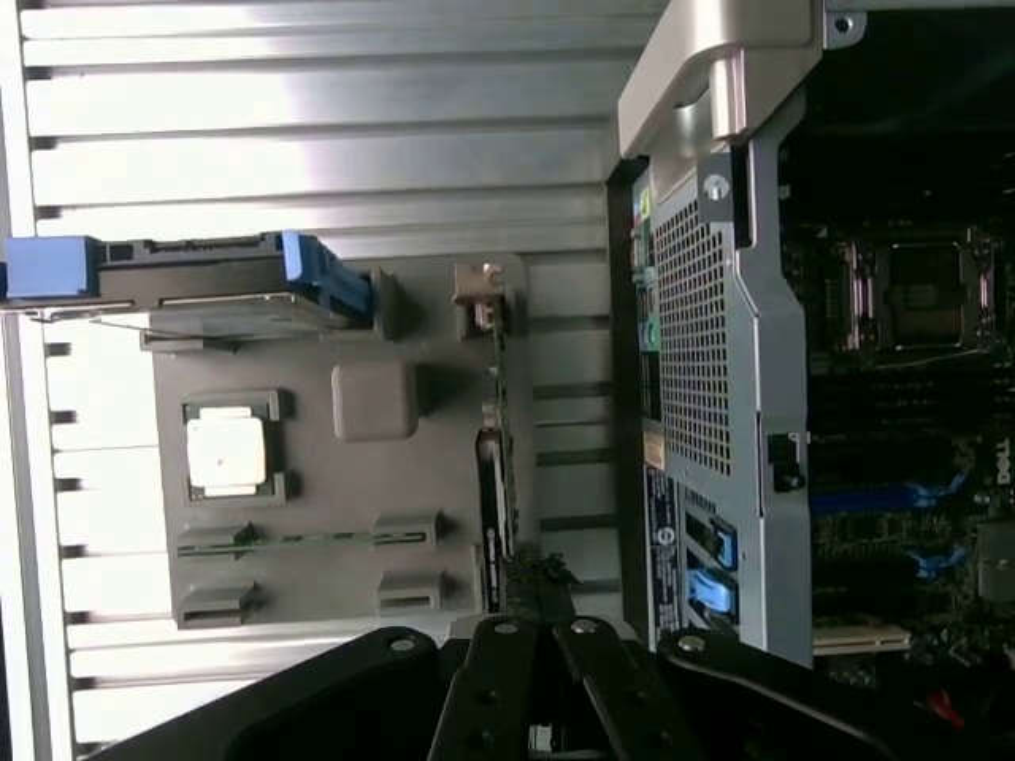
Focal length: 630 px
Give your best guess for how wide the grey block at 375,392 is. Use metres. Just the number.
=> 0.030
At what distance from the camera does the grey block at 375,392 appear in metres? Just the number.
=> 0.225
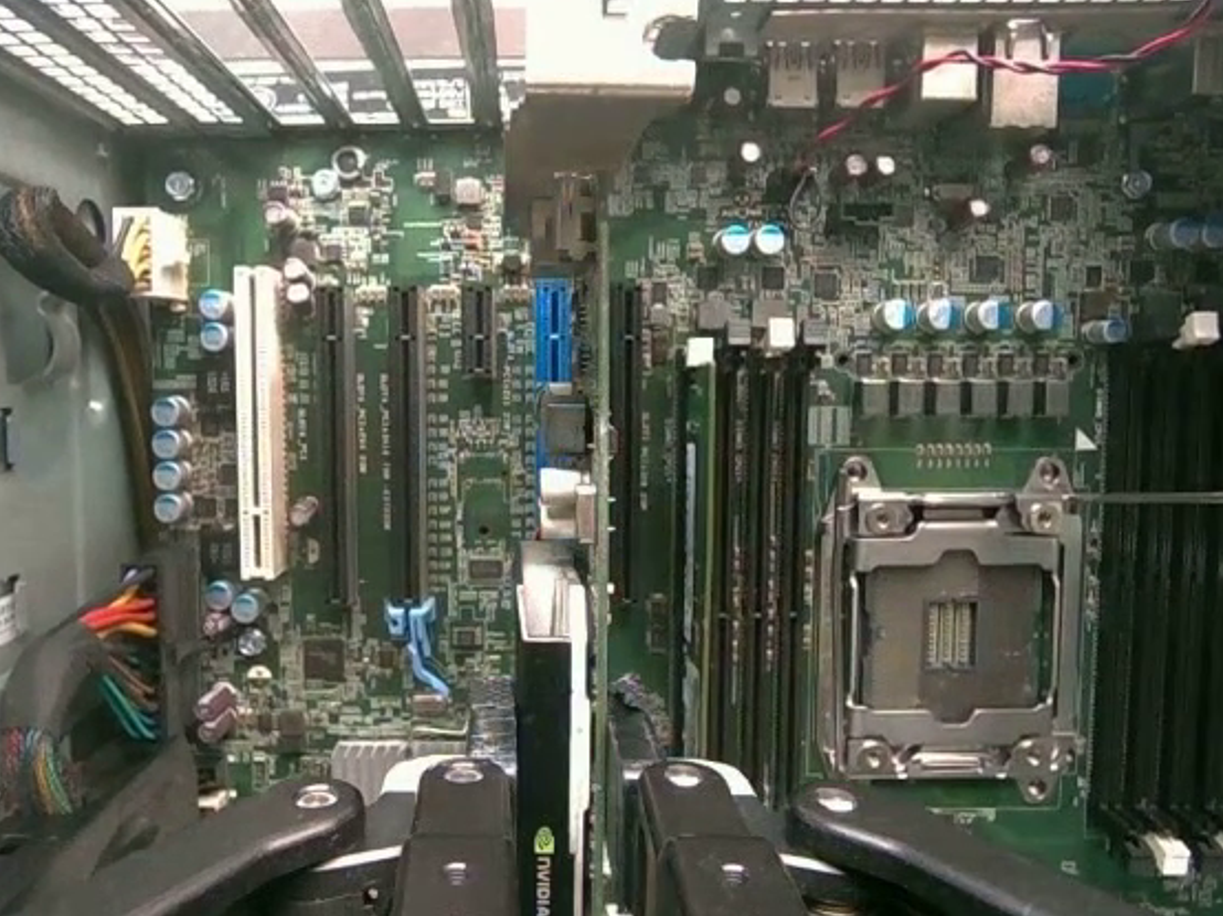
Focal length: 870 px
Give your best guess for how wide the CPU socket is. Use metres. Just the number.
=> 0.076
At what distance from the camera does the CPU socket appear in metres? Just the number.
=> 0.249
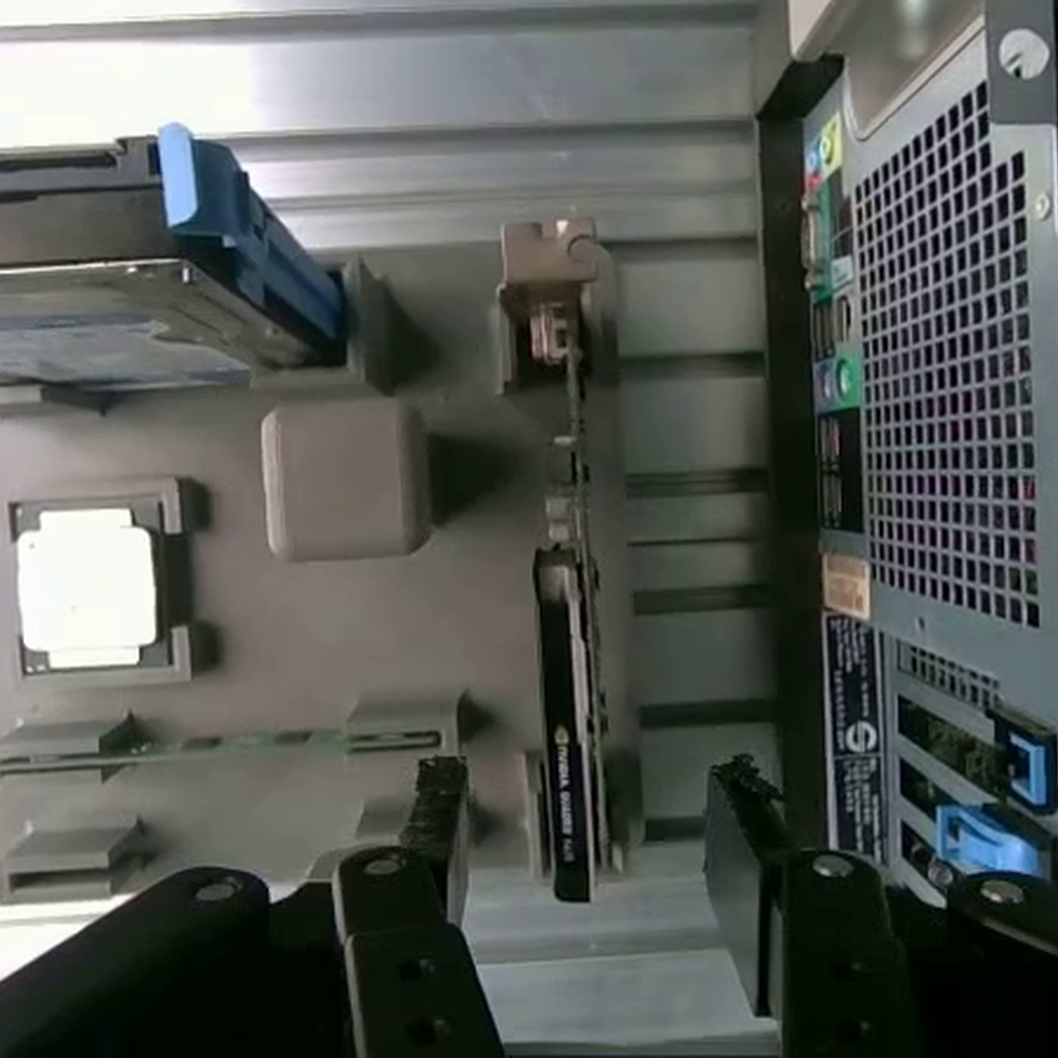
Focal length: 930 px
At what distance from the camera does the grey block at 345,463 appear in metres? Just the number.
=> 0.169
